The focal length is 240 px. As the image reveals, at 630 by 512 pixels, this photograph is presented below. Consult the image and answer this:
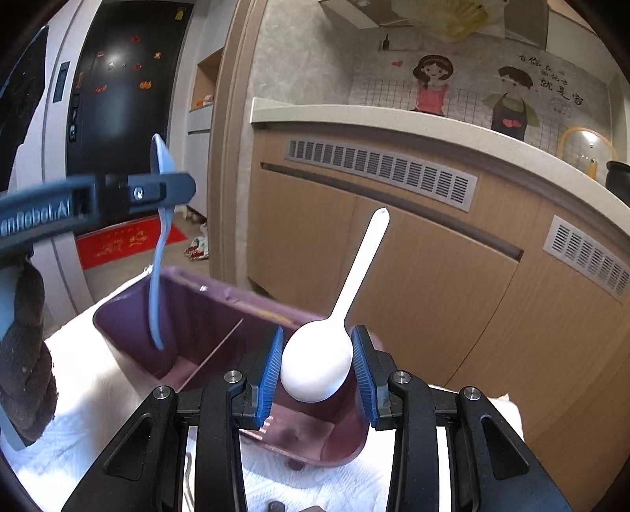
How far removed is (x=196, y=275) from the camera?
0.589ft

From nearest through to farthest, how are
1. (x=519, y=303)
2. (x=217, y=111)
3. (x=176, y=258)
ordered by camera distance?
1. (x=519, y=303)
2. (x=217, y=111)
3. (x=176, y=258)

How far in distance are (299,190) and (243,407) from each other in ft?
2.458

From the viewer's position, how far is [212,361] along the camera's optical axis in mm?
130

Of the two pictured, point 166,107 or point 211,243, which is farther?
point 166,107

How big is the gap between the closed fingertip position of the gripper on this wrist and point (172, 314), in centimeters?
14.3

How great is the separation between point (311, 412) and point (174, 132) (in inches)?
88.20

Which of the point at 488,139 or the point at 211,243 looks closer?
the point at 488,139

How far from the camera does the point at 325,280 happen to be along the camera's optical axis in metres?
0.788

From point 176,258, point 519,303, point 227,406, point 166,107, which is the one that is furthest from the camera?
point 166,107

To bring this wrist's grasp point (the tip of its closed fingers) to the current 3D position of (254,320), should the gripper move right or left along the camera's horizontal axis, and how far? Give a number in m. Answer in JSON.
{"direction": "left", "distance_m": 0.042}

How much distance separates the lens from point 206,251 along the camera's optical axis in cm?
139.6

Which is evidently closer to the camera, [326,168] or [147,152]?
[326,168]

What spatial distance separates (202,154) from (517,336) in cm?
194.2

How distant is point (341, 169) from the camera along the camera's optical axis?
24.70 inches

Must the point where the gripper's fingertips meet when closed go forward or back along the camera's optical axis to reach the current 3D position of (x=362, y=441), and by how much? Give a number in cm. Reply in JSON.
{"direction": "back", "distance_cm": 4.7}

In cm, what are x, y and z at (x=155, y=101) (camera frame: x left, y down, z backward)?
(136.9, -141.6, -135.6)

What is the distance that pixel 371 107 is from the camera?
0.484 meters

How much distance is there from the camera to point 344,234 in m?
0.686

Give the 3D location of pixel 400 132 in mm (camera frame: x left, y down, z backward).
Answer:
(-197, -311, -477)

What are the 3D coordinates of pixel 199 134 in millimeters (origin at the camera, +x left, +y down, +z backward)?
(874, -992, -1467)

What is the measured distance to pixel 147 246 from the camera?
1.416 meters

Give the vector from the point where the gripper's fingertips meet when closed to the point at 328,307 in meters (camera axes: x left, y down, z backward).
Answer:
(-0.043, 0.098, -0.683)

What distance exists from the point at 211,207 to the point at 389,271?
2.493 feet

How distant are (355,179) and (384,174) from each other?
8.7 cm

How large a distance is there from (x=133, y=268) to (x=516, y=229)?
172.2 centimetres

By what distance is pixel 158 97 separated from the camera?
1356 millimetres
